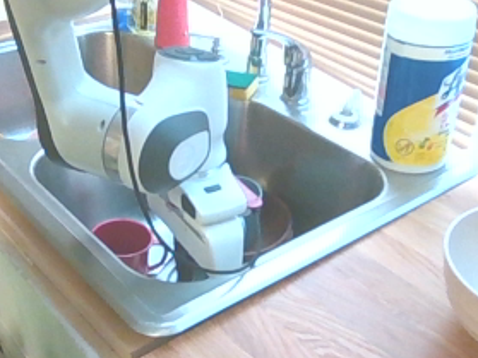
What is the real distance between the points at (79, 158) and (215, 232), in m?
0.172
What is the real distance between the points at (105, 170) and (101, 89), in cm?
8.8
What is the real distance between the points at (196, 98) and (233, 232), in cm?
16.2
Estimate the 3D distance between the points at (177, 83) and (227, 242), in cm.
19.1
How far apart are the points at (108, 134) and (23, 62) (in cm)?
10.7
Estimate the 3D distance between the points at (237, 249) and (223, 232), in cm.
3.0
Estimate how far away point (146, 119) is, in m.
0.669
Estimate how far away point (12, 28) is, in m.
0.630
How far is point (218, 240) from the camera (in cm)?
77.2
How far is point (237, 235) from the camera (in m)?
0.782
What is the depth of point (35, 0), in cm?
55.2
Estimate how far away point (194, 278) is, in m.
0.896
